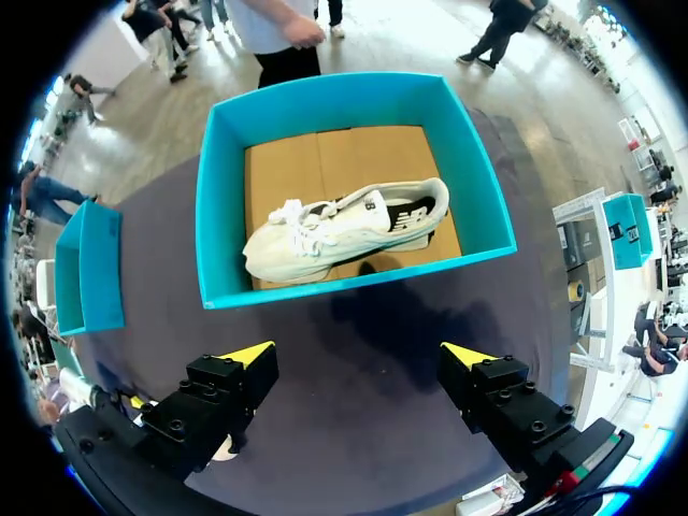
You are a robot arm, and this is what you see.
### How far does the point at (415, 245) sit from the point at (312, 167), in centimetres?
22.0 centimetres

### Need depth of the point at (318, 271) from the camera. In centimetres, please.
29.4 centimetres

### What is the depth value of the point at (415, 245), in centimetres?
34.8 centimetres

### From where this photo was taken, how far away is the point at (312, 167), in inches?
14.3 inches

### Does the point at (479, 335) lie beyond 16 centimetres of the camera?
yes

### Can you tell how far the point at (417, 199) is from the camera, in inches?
12.3 inches

